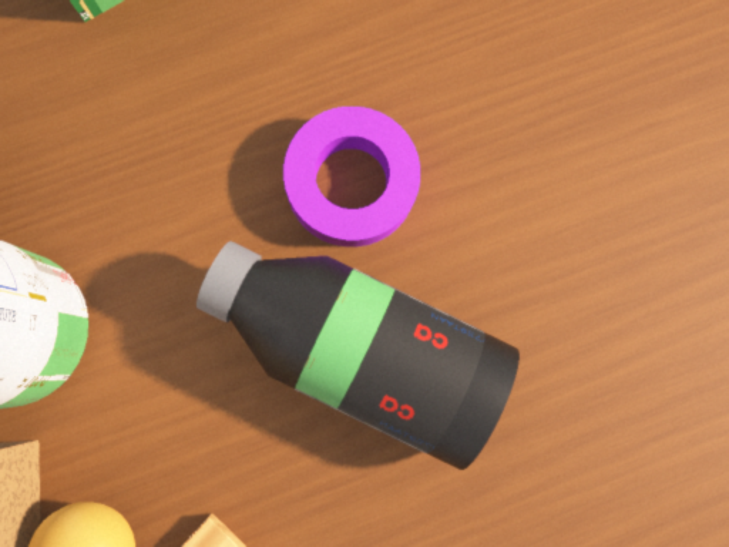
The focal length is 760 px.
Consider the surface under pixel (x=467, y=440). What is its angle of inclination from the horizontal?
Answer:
Around 35 deg
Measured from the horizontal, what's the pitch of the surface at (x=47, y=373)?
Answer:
Around 90 deg
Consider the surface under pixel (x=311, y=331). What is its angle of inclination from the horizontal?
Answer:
Around 9 deg
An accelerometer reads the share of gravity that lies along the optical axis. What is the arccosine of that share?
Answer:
Around 7 deg
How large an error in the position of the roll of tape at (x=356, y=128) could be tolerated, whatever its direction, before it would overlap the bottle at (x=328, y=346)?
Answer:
Around 10 mm
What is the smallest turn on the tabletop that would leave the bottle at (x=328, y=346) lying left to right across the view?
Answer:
Around 26 deg
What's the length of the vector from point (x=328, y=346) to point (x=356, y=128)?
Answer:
Around 100 mm
